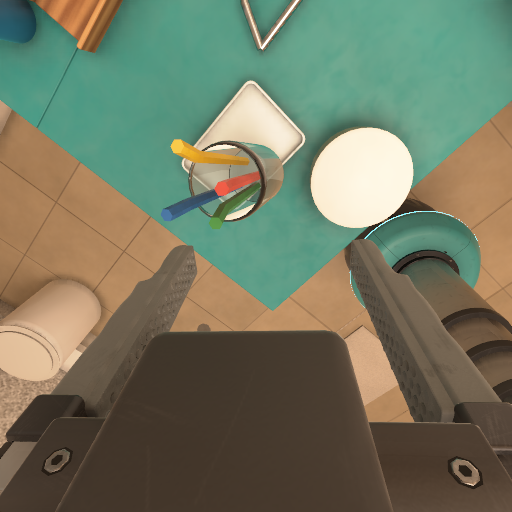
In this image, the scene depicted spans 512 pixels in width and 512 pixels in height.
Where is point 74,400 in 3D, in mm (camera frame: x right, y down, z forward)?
(-44, 35, 77)

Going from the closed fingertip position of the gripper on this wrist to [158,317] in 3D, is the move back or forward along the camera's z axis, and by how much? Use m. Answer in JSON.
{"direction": "back", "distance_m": 0.049}

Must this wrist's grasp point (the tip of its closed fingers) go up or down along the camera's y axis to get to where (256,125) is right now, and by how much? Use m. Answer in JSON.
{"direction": "up", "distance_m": 0.167}

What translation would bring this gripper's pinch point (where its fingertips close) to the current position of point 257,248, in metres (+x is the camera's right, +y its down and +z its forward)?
(-0.006, -0.012, 0.317)

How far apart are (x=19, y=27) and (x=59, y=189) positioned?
104.5 cm

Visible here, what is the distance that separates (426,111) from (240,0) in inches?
9.89

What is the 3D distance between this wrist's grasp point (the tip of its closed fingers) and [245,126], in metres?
0.293

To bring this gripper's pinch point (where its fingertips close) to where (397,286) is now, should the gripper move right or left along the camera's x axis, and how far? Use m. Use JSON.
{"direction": "right", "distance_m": 0.044}

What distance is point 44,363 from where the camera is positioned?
47.72 inches

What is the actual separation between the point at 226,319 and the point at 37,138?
40.85 inches

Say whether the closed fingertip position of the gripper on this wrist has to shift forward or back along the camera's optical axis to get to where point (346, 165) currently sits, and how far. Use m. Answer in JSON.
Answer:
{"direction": "forward", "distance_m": 0.218}

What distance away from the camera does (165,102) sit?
40.6cm

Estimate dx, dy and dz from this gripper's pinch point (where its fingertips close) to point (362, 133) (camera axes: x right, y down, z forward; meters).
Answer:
(0.116, -0.143, 0.203)

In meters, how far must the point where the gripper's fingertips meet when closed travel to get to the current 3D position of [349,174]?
0.263

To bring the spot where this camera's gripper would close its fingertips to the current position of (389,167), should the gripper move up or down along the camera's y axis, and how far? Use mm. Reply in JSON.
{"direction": "up", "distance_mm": 107}

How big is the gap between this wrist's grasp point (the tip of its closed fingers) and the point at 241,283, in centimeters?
35.0

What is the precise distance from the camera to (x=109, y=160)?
0.442 m

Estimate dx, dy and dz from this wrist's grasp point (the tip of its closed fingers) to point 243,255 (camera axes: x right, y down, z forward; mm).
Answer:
(-27, -1, 324)

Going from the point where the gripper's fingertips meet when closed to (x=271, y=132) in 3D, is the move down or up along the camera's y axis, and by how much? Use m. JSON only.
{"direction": "up", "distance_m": 0.159}

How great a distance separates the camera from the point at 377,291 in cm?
11.8
